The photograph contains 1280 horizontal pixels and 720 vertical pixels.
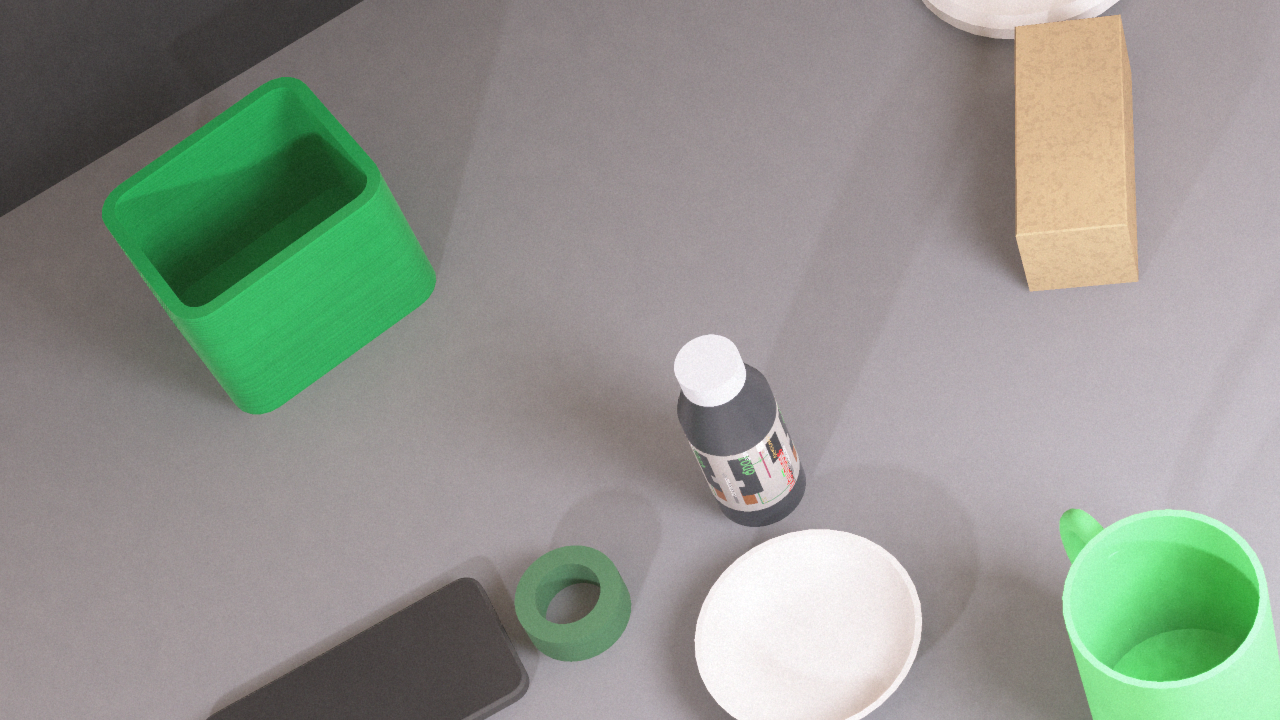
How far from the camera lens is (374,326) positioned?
1.461m

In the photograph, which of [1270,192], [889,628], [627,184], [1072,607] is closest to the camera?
[1072,607]

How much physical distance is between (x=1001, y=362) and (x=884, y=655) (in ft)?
0.541

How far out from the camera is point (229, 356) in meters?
1.416

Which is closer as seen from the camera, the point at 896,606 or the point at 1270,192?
the point at 896,606

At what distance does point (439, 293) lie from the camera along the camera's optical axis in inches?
57.98

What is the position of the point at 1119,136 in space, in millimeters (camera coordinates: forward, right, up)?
(1356, 228, 106)

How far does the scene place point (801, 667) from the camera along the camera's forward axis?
1294 mm

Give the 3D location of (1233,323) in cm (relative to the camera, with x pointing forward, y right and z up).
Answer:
(134.0, 27.9, 1.7)

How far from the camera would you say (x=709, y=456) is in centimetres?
129.8

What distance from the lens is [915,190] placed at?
143.0 cm

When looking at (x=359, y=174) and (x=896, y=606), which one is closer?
(x=896, y=606)

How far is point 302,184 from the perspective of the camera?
1515mm

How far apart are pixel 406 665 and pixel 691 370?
0.677 ft

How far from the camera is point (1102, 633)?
1225mm

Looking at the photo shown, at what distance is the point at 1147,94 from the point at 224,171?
0.473 metres

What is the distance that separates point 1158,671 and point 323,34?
2.041 ft
